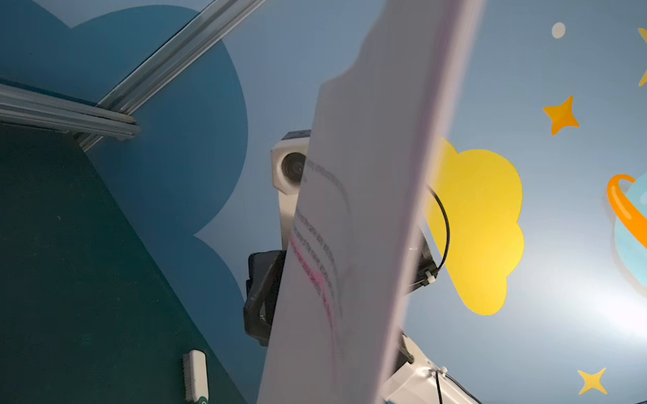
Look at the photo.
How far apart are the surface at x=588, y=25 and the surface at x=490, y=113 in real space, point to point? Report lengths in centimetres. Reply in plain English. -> Straight-line distance, the surface at x=588, y=25 to the surface at x=490, y=113: 18.0 centimetres.
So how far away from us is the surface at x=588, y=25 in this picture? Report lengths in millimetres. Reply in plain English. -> The camera sees the surface at x=588, y=25 at a depth of 627 millimetres.
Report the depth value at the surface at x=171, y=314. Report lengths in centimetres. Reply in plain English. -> The surface at x=171, y=314 lies at roughly 63.7 centimetres from the camera.
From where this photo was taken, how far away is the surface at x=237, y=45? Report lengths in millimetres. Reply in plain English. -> From the viewpoint of this photo, the surface at x=237, y=45 is 675 millimetres away.
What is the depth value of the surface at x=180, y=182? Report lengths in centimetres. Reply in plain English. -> The range from the camera to the surface at x=180, y=182 is 70.6 centimetres.
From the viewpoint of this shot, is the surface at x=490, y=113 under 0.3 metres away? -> no
